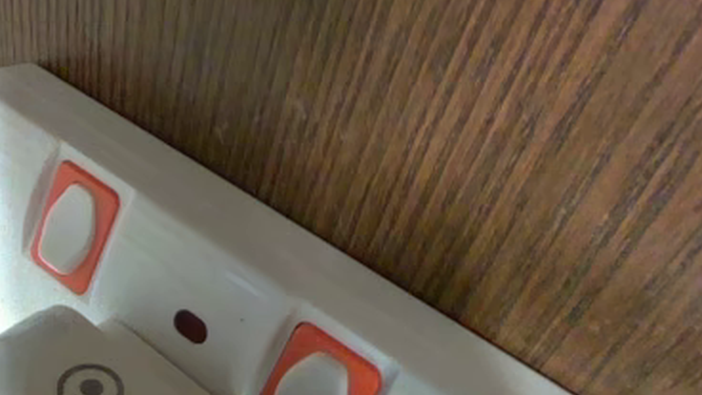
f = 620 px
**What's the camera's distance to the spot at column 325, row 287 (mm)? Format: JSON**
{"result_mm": 99}

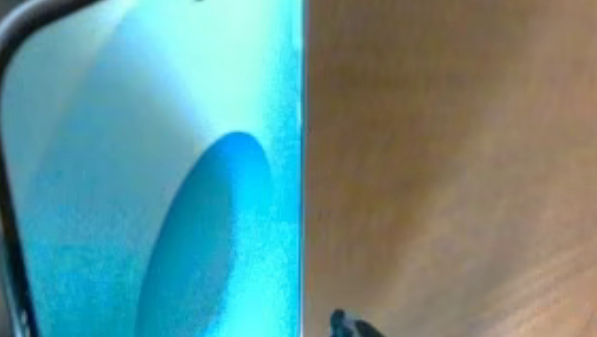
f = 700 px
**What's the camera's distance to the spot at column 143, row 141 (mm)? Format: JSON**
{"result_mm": 81}

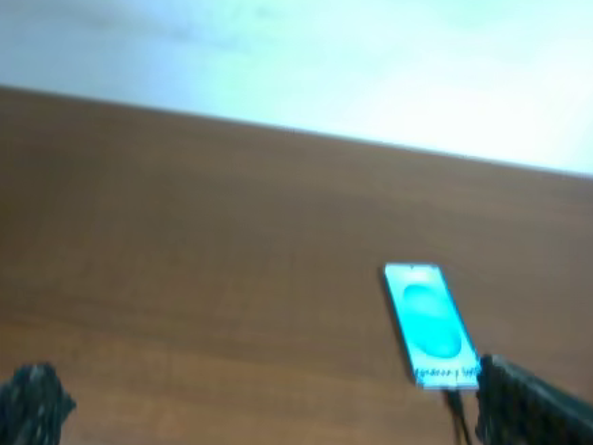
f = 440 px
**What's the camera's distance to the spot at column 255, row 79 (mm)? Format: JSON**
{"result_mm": 671}

